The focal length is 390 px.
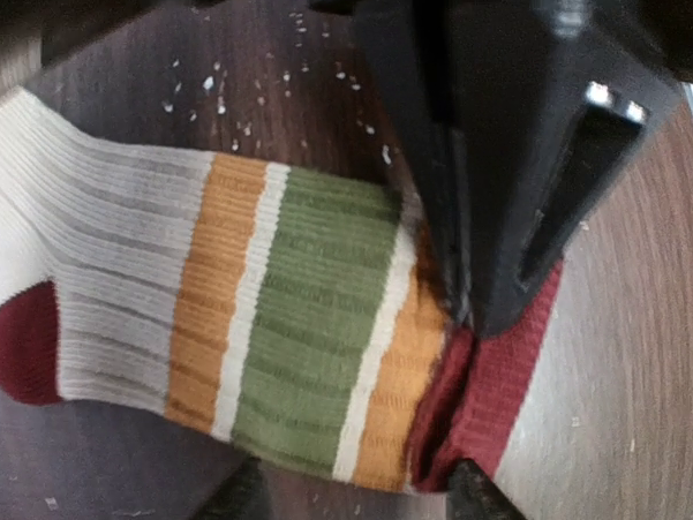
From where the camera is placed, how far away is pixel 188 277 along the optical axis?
0.347 feet

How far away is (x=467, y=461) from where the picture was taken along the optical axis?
85 mm

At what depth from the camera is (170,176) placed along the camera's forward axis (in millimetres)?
108

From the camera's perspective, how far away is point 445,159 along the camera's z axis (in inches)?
2.79

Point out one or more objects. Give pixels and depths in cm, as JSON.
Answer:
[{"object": "striped sock", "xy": [310, 324], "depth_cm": 10.3}]

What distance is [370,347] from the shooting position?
0.10 m

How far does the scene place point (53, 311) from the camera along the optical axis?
10.4 centimetres

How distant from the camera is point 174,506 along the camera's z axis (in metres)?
0.10

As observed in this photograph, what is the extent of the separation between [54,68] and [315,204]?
12.2 centimetres

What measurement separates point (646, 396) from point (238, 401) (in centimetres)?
14.1

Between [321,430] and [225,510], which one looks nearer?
[225,510]

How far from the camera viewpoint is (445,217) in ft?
0.26

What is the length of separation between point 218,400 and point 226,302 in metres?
0.03

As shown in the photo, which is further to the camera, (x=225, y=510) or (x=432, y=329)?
(x=432, y=329)

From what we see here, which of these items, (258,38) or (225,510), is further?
(258,38)

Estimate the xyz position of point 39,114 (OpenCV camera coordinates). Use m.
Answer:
(-0.116, -0.056, 0.109)

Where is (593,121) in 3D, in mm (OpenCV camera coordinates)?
(55, -32, 72)

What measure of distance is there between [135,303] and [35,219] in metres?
0.05
